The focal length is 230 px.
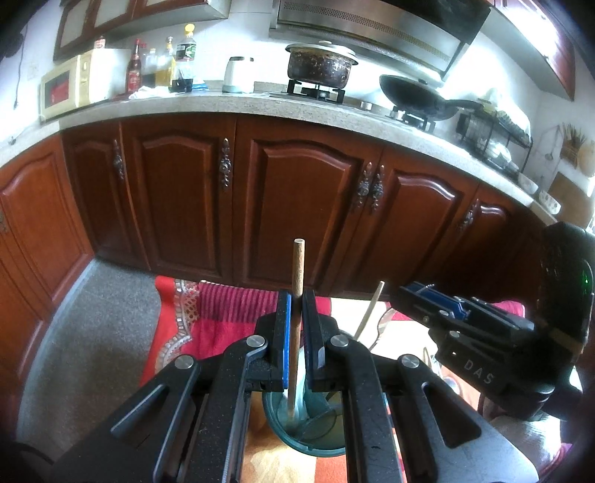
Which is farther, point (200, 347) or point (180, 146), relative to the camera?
point (180, 146)

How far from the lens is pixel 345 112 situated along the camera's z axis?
19.12 inches

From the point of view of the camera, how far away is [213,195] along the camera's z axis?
66.5 centimetres

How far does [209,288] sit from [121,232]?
745 millimetres

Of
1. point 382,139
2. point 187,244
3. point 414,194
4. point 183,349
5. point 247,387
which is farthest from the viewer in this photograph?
point 187,244

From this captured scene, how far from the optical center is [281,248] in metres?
0.790

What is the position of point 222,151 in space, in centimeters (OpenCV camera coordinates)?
(-19.6, -25.3, 57.3)

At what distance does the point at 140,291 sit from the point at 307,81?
1097 millimetres

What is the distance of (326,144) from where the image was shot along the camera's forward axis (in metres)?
0.560

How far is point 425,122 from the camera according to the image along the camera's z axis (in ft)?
2.236

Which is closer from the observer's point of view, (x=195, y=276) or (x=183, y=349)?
(x=183, y=349)

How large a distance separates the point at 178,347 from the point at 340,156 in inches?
22.53

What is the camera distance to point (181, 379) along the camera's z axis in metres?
0.058

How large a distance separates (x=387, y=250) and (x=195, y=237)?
0.694 m

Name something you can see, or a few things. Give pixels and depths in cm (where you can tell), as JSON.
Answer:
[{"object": "microwave", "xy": [71, 86]}, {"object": "pot", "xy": [320, 67], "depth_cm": 55.2}, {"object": "wok", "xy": [417, 97], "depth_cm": 58.7}, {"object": "pale stick", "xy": [370, 308], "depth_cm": 18.1}, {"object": "red patterned cloth", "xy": [223, 316], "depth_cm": 31.6}, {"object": "metal fork", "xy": [385, 321]}]

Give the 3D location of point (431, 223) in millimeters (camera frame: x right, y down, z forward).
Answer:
(479, -71, 695)

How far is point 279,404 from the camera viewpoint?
0.168 meters

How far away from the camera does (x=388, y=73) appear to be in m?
0.812
